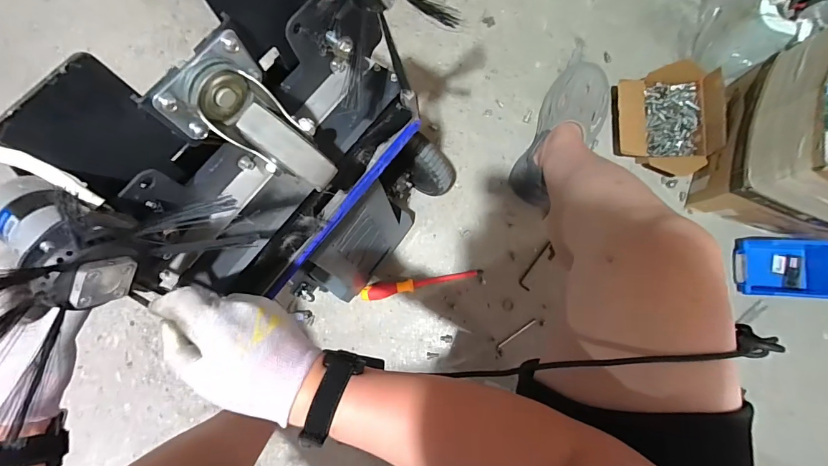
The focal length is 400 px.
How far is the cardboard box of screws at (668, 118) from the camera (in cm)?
77.7
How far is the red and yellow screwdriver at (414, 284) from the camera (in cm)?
83.7
